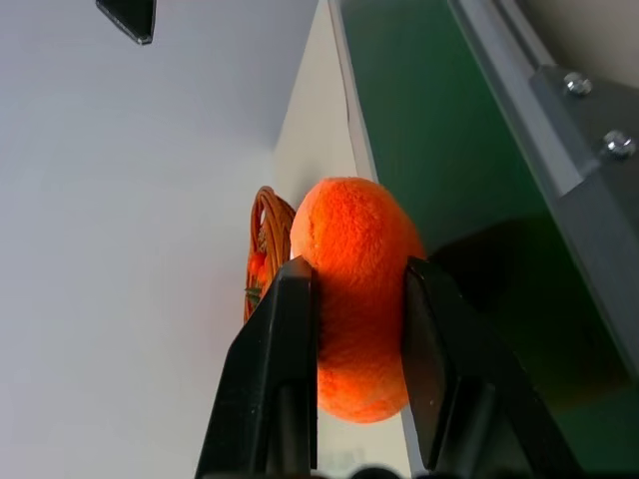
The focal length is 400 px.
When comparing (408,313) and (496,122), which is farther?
(496,122)

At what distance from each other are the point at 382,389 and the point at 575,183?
7.1 centimetres

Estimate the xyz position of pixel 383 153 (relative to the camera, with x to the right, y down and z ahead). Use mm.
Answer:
(33, -46, 205)

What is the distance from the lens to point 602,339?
0.293 feet

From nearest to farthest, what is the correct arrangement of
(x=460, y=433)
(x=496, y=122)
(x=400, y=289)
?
(x=460, y=433) < (x=400, y=289) < (x=496, y=122)

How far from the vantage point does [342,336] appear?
0.09 meters

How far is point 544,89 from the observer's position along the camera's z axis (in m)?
0.11

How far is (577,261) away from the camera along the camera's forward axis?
0.10 meters

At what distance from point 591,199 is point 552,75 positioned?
4.1 centimetres

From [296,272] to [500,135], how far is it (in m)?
0.08

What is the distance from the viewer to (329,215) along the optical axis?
94mm

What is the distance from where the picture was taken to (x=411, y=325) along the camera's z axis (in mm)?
84

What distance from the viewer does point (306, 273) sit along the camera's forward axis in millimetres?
87

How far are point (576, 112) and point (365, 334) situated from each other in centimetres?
8.3

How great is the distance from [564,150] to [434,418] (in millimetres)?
79

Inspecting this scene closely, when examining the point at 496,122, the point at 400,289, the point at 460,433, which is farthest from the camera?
the point at 496,122

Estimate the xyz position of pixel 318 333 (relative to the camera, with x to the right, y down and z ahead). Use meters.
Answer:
(0.000, 0.020, 0.084)

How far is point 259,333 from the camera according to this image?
0.234 ft

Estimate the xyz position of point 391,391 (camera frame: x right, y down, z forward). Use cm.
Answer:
(1.7, 3.6, 9.3)

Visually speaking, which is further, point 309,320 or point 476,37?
point 476,37

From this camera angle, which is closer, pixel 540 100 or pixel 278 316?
pixel 278 316

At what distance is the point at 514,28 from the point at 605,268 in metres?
0.09

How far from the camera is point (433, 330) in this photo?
7.0 cm
